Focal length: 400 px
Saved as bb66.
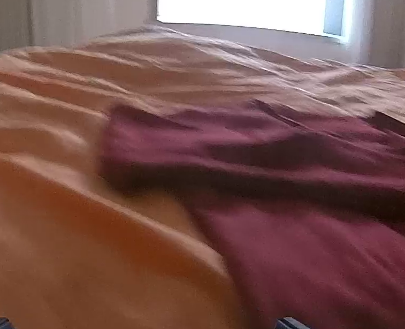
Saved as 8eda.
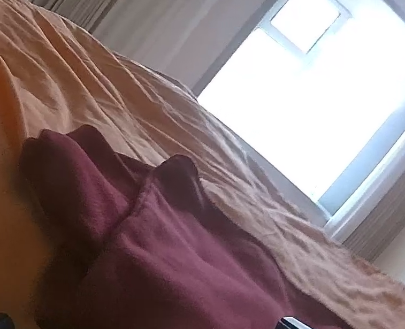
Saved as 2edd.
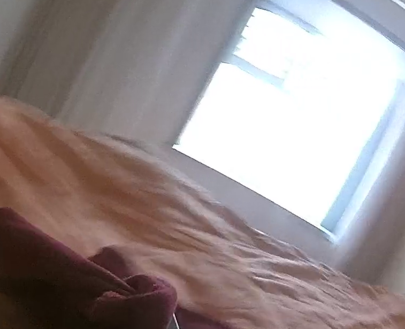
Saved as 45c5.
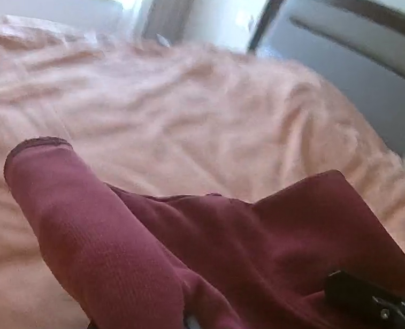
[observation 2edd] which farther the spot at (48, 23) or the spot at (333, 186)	the spot at (333, 186)
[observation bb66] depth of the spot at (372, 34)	8.7 feet
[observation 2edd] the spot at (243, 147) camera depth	11.4 feet
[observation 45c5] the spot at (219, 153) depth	1.9 feet
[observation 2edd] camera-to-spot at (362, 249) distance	9.0 feet
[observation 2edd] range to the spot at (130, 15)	8.8 feet
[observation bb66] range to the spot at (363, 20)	8.5 feet
